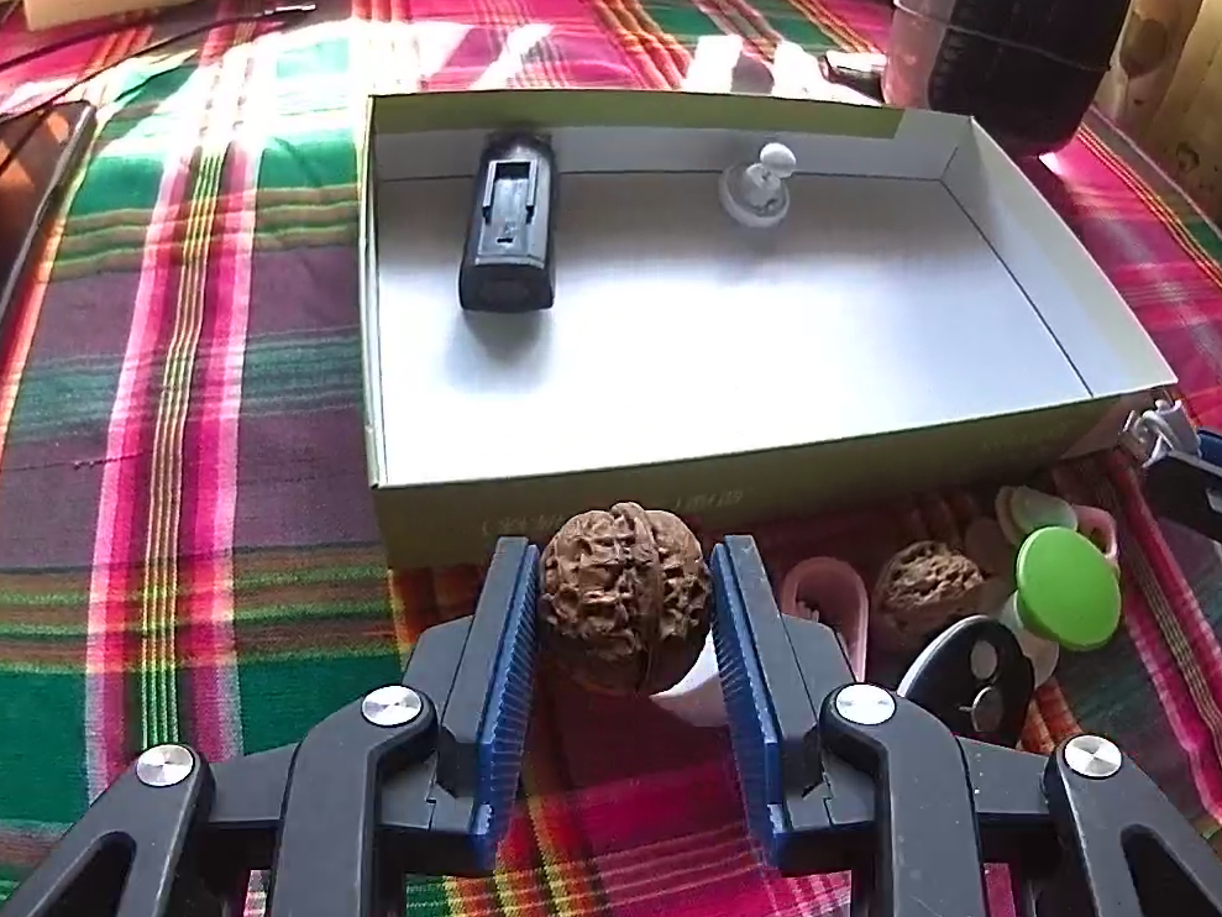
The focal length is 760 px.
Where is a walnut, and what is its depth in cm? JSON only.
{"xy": [627, 593], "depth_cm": 10.8}
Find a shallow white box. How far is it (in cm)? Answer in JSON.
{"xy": [922, 331], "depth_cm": 24.4}
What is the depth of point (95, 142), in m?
0.243
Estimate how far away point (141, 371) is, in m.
0.184
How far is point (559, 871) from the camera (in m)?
0.126
